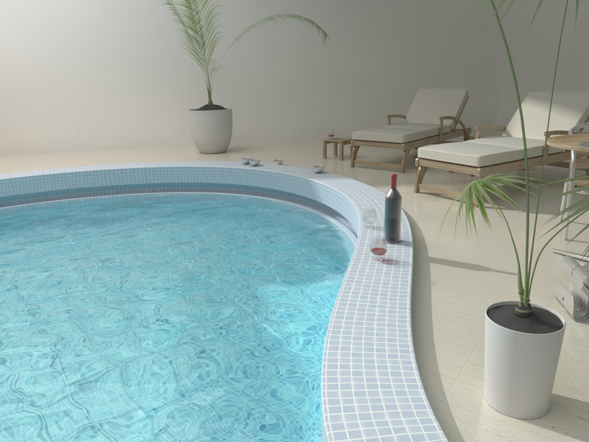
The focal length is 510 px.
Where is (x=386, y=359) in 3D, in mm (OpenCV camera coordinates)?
(349, 523, 1927)

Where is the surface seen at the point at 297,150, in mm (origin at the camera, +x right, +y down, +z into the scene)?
(39, -1067, 7724)

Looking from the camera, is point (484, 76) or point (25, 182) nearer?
point (25, 182)

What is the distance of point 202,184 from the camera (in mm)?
6334

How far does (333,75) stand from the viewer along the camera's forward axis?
28.8 feet

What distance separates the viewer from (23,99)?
312 inches

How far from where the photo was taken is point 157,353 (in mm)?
2669

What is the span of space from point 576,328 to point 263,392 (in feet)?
4.68

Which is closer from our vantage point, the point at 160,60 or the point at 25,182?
the point at 25,182

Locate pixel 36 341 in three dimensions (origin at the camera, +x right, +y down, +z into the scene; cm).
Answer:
(-143, 67, 282)

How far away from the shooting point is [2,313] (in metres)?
3.18

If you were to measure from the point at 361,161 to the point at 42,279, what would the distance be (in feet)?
12.4

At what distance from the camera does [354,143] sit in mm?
6150

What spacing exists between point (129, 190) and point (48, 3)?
11.6ft

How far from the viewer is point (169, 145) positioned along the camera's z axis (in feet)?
28.0

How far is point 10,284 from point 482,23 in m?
8.59

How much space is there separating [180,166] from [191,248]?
7.20 ft

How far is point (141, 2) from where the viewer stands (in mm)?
7884

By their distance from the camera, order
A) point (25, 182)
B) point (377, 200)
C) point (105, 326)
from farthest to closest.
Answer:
1. point (25, 182)
2. point (377, 200)
3. point (105, 326)

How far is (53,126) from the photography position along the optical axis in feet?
26.6

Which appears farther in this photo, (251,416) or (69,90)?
(69,90)

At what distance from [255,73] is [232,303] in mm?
6077

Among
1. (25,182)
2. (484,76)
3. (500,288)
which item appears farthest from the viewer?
(484,76)
